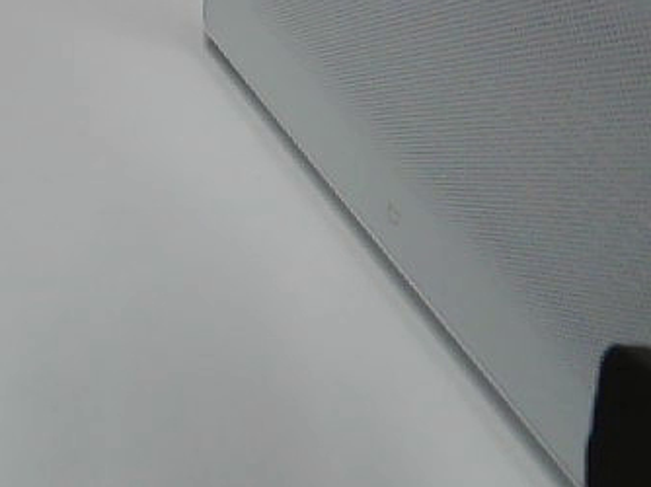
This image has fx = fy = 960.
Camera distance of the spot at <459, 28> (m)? The camera is 0.345 m from the spot at <459, 28>.
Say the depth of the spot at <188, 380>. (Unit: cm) That's 39.0 cm.
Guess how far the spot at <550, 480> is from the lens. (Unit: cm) Its depth is about 38.7 cm.
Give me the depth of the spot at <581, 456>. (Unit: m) Depth: 0.378 m.
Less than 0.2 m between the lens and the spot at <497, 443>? nope
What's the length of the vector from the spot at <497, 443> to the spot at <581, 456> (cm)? Somewhere around 3.1 cm.
